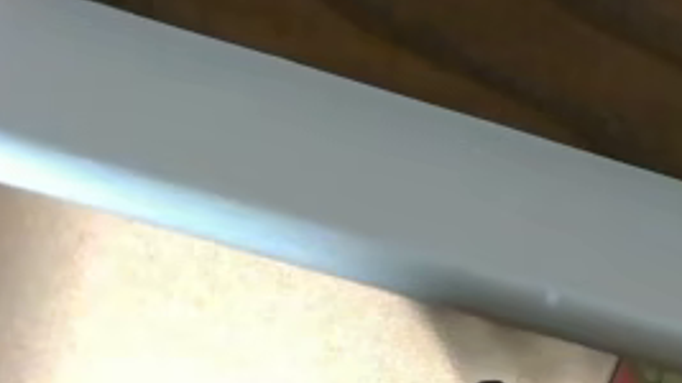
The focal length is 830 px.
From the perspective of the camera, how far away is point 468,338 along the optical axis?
0.486ft

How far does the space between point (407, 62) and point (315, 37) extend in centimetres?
1.6

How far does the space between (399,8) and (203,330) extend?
67 millimetres

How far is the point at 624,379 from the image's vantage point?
0.457 ft

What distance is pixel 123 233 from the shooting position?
15.2cm

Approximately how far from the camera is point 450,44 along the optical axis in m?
0.141

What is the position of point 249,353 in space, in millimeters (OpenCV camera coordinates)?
(-16, 29, 153)

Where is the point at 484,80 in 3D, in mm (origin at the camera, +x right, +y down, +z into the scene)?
(25, -19, 141)

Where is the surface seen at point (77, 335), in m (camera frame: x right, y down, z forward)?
(-0.047, 0.026, 0.157)

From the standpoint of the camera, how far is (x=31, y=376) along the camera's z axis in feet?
0.523

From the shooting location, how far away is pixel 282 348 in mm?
152

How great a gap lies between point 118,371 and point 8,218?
0.033 m

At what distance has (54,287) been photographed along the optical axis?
0.512ft

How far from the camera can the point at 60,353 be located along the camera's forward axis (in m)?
0.158

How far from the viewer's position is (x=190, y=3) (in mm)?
145

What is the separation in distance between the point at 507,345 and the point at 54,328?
0.082 meters
